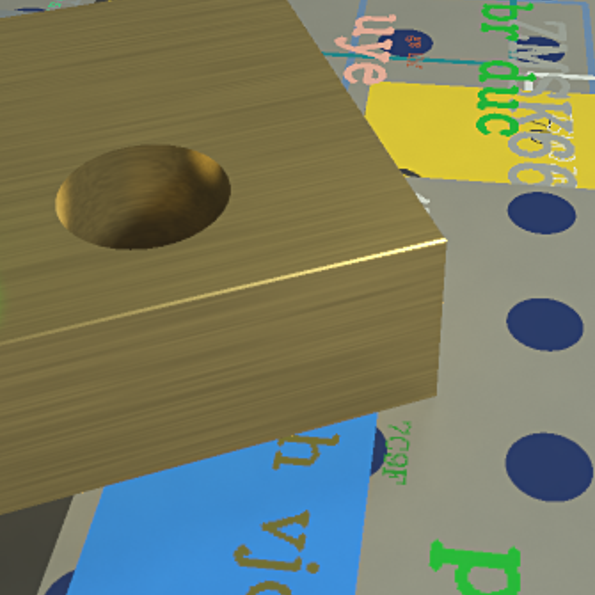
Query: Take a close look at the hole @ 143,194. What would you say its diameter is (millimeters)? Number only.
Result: 43
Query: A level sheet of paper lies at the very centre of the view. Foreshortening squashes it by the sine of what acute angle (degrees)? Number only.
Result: 42
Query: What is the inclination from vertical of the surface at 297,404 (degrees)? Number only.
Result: 0
